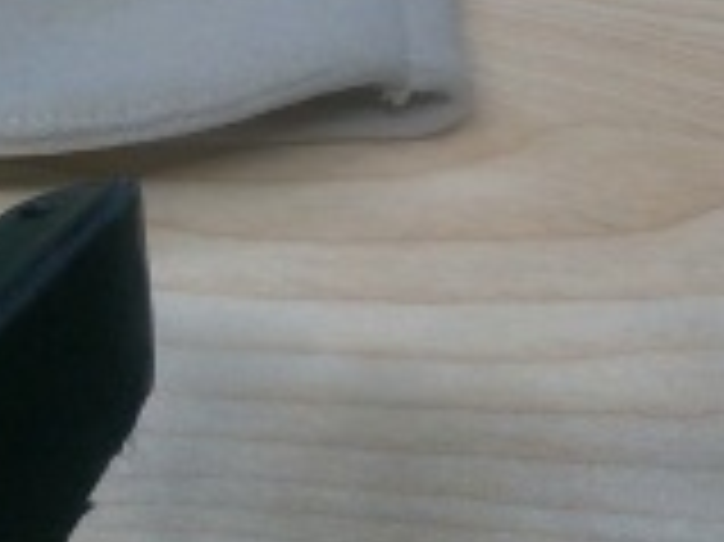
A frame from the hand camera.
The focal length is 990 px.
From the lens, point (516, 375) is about 13 centimetres away.
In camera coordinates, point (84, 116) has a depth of 15 centimetres.
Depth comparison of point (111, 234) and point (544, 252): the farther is point (544, 252).
